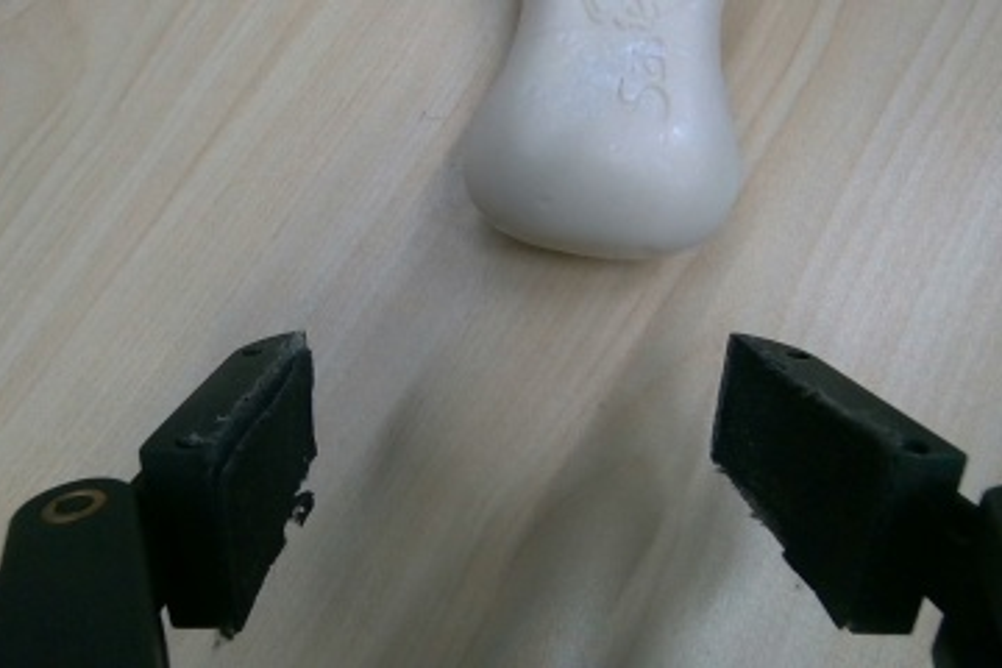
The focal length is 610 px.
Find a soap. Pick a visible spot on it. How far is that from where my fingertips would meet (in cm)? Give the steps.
Where the fingertips would meet: pixel (513, 374), depth ≈ 11.4 cm
Soap: pixel (602, 126), depth ≈ 10.4 cm
Forward = object depth − fingertip depth = 10.4 − 11.4 = -1.0 cm
Right of the fingertips ≈ 1.5 cm
Down from the fingertips ≈ -4.3 cm
Total distance = √(forward² + right² + down²) = √((-1.0)² + 1.5² + (-4.3)²) = 4.7 cm
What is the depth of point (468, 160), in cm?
11.6
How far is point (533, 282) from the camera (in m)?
0.132
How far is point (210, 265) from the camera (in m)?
0.139
